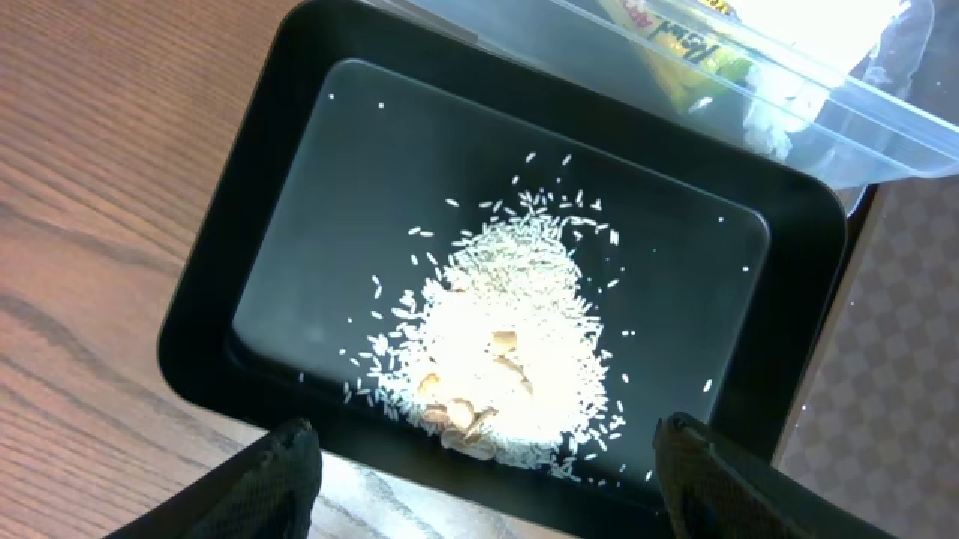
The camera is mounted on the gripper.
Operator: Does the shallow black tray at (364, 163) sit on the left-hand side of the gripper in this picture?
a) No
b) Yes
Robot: b
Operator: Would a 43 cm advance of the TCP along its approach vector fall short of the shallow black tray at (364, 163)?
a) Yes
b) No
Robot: b
